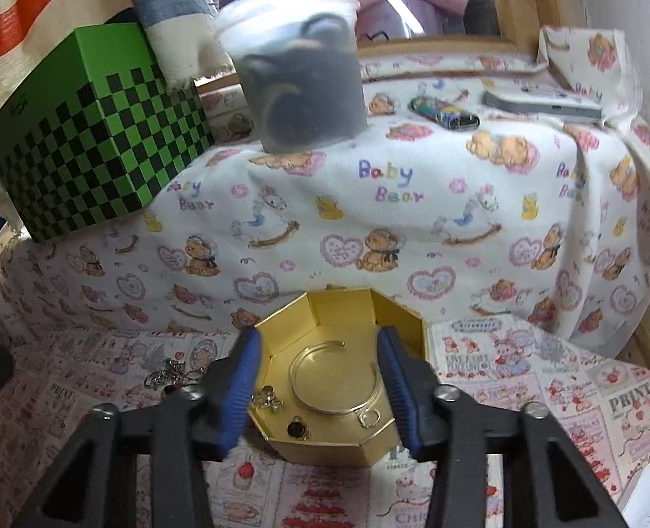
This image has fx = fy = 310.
From the camera's viewpoint, the closer of the surface at (106, 111) and the gold octagonal box seen at (344, 367) is the surface at (106, 111).
The camera depth at the surface at (372, 395) is 7.5 in.
From the camera, the surface at (140, 403) is more distant than the surface at (276, 496) by 2.7 in.
Relative to the camera, the surface at (149, 103) sits at a depth of 6.9 in.
In this photo, of the surface at (258, 238) and the surface at (338, 321), the one closer to the camera is the surface at (258, 238).
